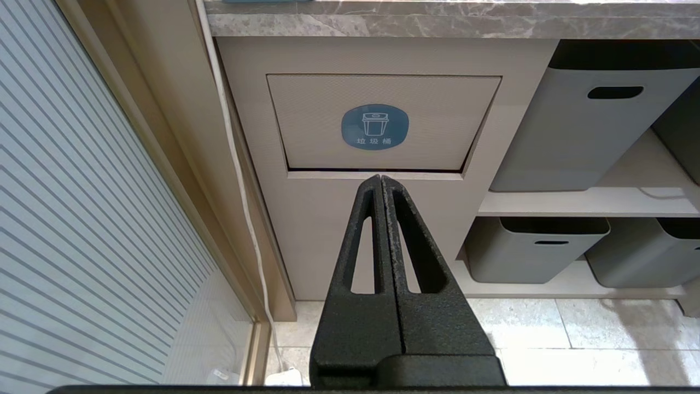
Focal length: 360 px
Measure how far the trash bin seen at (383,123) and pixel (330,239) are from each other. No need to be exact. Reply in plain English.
The segment joining the trash bin seen at (383,123) and pixel (330,239) has a length of 0.34 meters.
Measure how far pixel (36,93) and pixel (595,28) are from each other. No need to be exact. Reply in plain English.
The segment joining pixel (36,93) and pixel (595,28) has a length of 0.52 meters.
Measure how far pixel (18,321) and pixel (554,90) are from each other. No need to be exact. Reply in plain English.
The segment joining pixel (18,321) and pixel (554,90) has a length of 0.66 meters.
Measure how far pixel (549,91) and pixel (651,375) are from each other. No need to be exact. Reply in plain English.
The segment joining pixel (549,91) and pixel (651,375) has a length of 0.91 meters.
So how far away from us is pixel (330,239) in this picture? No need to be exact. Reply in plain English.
Looking through the camera, pixel (330,239) is about 0.79 meters away.
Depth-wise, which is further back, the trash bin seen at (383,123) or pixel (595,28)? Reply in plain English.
Between the trash bin seen at (383,123) and pixel (595,28), the one lying at greater depth is the trash bin seen at (383,123).
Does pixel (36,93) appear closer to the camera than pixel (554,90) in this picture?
Yes
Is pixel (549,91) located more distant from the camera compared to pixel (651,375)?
No
